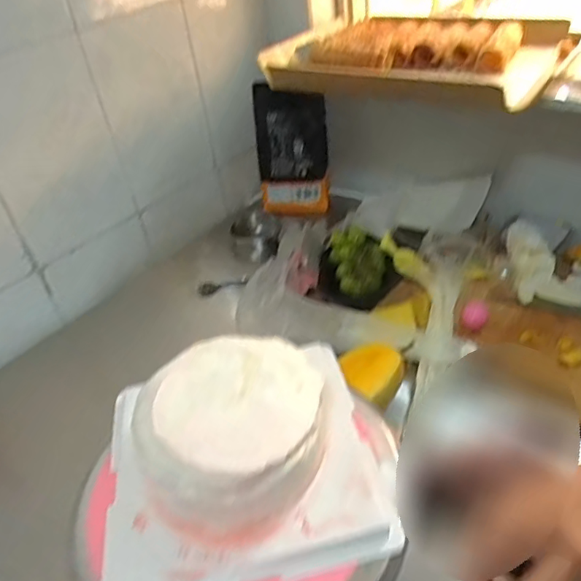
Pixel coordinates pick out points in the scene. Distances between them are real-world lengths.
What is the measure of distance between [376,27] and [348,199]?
0.32 metres

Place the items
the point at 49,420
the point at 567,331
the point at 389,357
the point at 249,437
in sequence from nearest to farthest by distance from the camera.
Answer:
the point at 249,437, the point at 389,357, the point at 567,331, the point at 49,420

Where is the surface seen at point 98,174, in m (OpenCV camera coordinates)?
(-0.308, -0.186, 0.840)

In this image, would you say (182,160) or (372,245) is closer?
(372,245)

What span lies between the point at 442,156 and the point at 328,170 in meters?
0.23

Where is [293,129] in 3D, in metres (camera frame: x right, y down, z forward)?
(0.005, -0.298, 0.969)

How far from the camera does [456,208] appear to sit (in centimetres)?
96.4

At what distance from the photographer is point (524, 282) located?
767 millimetres

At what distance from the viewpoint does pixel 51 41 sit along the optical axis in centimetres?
73.0

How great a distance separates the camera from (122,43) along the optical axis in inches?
31.47

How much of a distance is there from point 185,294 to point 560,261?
651 mm

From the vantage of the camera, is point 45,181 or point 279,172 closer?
point 45,181

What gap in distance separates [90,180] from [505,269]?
2.155 ft

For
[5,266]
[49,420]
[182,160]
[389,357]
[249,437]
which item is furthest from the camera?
[182,160]

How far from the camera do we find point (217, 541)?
0.40 metres

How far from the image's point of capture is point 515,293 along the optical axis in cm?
76.2

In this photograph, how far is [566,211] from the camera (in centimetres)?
90.1

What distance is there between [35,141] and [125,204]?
17.4 centimetres

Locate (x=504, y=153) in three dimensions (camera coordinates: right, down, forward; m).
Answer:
(0.351, -0.224, 0.856)

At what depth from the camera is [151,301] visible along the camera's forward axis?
97.5 centimetres

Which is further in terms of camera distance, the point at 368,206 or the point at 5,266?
the point at 368,206

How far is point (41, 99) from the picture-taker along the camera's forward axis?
75.1cm

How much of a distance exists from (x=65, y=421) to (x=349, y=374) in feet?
1.71
